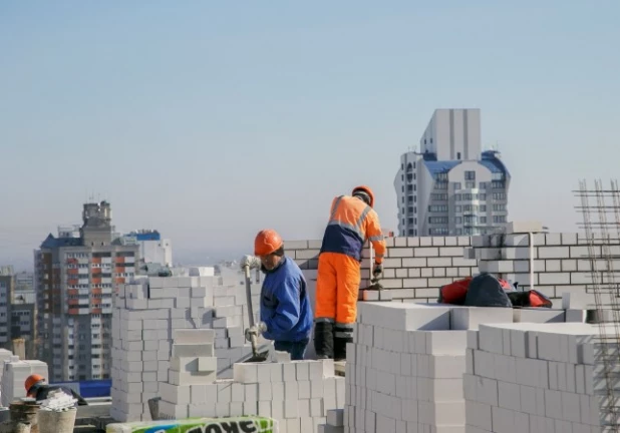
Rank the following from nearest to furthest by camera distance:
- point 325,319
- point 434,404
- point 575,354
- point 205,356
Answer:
point 575,354 → point 434,404 → point 205,356 → point 325,319

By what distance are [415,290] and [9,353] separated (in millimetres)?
8067

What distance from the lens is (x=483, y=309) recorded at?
10742mm

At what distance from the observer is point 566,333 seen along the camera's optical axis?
29.4ft

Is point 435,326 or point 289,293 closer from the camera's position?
point 435,326

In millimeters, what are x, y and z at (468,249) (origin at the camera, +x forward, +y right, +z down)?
(16656, 1822, 376)

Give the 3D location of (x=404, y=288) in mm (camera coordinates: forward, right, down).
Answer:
(17703, 1162, 879)

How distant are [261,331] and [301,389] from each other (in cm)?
158

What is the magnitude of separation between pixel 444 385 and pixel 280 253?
4.64 m

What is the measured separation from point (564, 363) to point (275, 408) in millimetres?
4569

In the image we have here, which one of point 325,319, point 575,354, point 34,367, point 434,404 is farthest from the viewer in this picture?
point 34,367

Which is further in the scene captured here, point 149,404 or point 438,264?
point 438,264

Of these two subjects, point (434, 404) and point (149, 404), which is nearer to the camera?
point (434, 404)

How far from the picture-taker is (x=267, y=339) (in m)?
15.3

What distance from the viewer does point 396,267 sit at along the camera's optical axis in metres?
17.7

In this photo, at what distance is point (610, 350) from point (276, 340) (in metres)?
6.65

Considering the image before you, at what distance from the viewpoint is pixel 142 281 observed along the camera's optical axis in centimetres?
1764

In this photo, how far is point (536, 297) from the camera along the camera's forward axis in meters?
12.5

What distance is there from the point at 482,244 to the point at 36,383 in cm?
550

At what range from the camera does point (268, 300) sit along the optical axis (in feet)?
49.0

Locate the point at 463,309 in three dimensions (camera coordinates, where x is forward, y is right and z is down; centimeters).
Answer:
(1073, 114, 69)

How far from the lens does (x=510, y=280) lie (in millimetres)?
15719

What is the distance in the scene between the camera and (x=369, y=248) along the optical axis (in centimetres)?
1723
